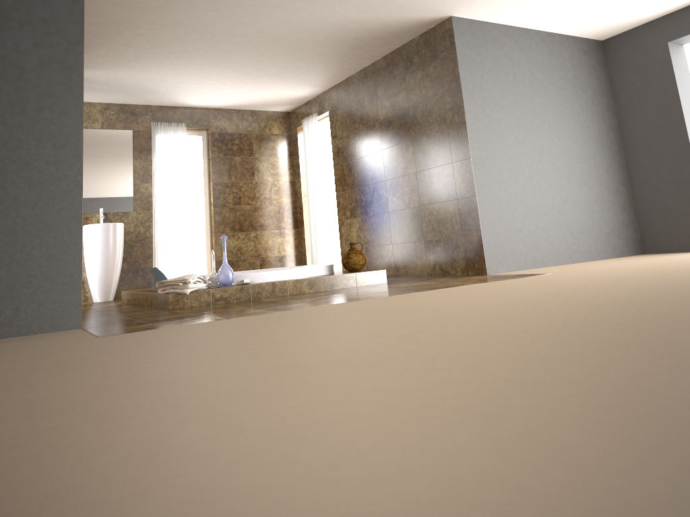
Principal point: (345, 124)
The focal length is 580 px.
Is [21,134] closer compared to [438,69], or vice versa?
[21,134]

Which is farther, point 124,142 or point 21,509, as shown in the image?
point 124,142

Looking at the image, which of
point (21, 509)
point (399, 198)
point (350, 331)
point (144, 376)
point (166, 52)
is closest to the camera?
point (21, 509)

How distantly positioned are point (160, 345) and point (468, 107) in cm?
389

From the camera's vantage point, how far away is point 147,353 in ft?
7.29

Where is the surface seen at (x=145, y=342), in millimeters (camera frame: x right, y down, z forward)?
(-878, 961, 2568)

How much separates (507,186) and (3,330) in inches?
166

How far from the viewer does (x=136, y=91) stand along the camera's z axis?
7253mm

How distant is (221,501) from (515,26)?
5993 millimetres

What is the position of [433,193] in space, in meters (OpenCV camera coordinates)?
(0.90, 0.70, 5.92)

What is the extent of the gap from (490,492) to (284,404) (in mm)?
626

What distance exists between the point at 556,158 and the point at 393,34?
213 cm

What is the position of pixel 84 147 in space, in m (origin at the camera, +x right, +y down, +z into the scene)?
(-3.29, 0.28, 7.36)

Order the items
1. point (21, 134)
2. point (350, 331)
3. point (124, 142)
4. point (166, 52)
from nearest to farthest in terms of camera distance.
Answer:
point (350, 331) < point (21, 134) < point (166, 52) < point (124, 142)

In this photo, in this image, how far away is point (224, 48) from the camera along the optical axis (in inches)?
239

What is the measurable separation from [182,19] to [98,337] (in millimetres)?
3106

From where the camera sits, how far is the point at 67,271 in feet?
11.7

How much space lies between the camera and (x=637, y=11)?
6.11 metres

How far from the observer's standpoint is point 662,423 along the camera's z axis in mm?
912

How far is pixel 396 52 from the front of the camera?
6.56 metres

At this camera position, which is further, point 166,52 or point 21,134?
point 166,52

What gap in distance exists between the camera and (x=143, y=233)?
24.6ft

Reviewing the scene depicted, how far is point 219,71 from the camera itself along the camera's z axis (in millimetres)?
6781
